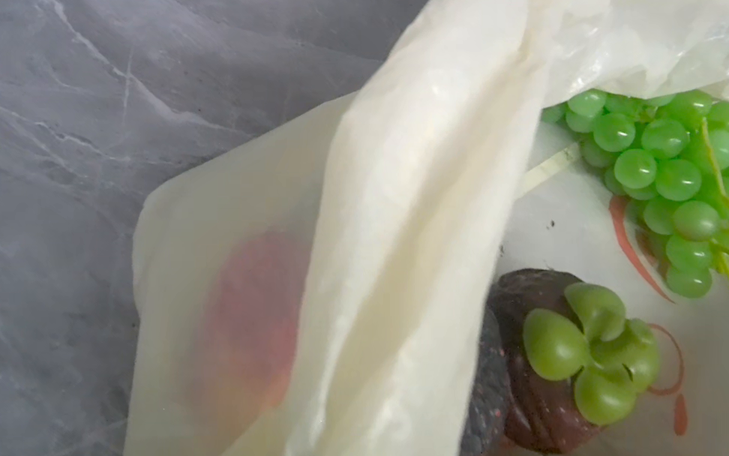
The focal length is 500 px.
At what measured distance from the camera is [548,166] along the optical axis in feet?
0.90

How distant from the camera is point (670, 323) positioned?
26.8 centimetres

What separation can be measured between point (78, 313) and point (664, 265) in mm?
273

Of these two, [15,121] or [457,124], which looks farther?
[15,121]

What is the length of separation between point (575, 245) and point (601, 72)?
0.09 m

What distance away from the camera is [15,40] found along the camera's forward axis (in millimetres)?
192

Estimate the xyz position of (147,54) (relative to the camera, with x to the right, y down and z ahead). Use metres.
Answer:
(-0.097, -0.072, 0.212)

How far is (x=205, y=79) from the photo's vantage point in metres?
0.22

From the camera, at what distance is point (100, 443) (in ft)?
0.53

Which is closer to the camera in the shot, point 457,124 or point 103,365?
point 457,124

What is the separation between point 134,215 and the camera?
0.19 metres

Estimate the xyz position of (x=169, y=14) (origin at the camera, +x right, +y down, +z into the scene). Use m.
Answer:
(-0.092, -0.094, 0.224)

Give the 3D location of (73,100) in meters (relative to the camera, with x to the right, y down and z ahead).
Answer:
(-0.118, -0.048, 0.193)

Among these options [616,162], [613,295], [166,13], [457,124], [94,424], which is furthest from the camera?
[616,162]

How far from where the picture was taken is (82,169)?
18.6 centimetres

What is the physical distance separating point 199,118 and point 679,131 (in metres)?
0.22

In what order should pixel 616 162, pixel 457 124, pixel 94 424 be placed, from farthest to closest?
1. pixel 616 162
2. pixel 94 424
3. pixel 457 124

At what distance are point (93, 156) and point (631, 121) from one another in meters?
0.24

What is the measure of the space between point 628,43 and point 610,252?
107 millimetres

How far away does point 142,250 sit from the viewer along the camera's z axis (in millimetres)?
183

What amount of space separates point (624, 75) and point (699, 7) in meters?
0.04

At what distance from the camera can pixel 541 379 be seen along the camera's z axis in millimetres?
182

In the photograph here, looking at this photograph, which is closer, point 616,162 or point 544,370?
point 544,370
